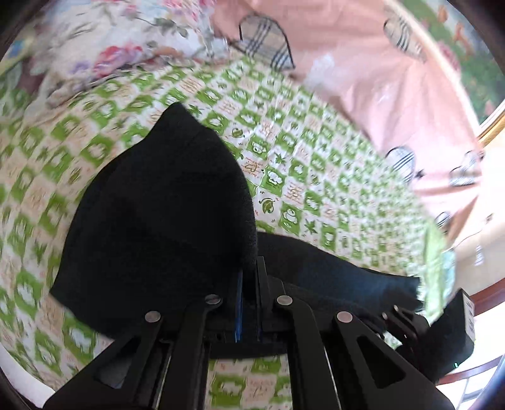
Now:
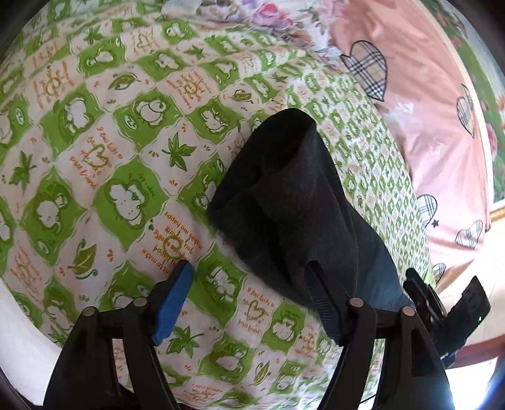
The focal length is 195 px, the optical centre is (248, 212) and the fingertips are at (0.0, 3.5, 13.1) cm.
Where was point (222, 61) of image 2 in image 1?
[57, 153]
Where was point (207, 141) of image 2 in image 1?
[50, 237]
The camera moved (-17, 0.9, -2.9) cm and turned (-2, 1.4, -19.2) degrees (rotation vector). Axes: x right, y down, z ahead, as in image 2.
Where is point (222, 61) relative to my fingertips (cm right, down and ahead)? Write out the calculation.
In image 1: (57, 153)
Lens distortion: too large to triangulate
Estimated depth ≈ 15.9 cm
Right of the camera ≈ -2.8 cm
Down from the camera ≈ -15.9 cm
Offset = (right, down, depth) - fingertips = (-2.8, -15.9, 15.9) - (0.0, 3.5, 13.1) = (-2.8, -19.4, 2.8) cm
Would closing now pinch that exact spot? no
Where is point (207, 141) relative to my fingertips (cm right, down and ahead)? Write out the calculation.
In image 1: (50, 237)
Lens distortion: too large to triangulate
Estimated depth ≈ 14.1 cm
Right of the camera ≈ -3.2 cm
Down from the camera ≈ -5.5 cm
Offset = (right, down, depth) - fingertips = (-3.2, -5.5, 14.1) - (0.0, 3.5, 13.1) = (-3.2, -9.0, 1.0) cm
Would closing now pinch that exact spot? no
